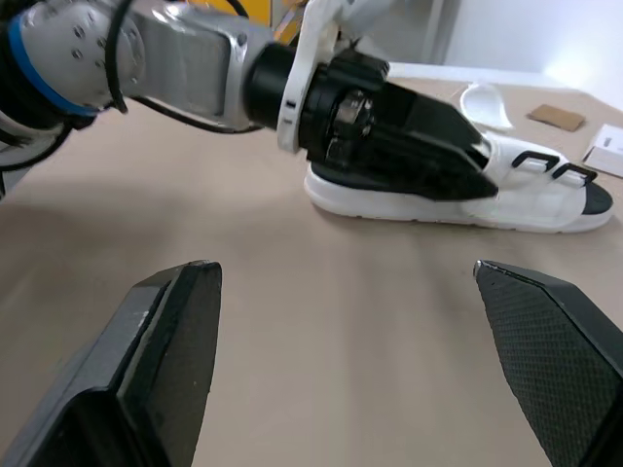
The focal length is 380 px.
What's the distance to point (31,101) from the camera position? Depth: 8.5 in.
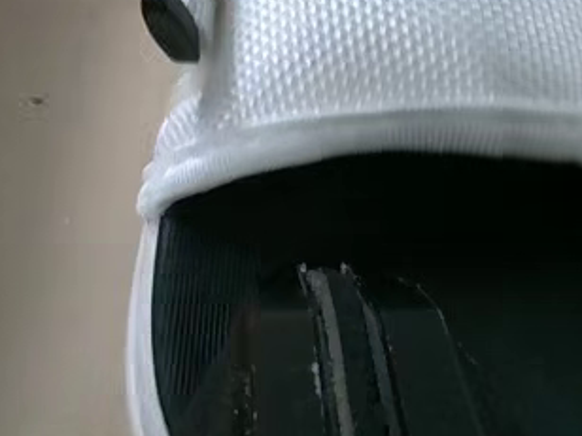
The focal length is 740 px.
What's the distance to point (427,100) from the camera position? Depth: 3.4 in.
